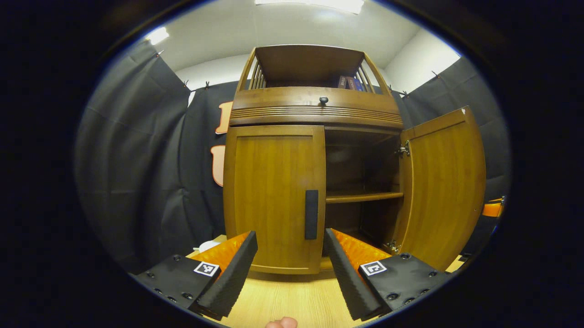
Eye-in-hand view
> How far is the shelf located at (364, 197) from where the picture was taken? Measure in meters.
0.396 m
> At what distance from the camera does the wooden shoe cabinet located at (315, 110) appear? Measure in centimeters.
40.5 cm
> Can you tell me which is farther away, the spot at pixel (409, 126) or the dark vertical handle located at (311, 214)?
The spot at pixel (409, 126)
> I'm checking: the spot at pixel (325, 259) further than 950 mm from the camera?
No
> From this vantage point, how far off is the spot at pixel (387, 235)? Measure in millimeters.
436 mm
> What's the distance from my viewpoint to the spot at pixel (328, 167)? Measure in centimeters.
72.9 cm
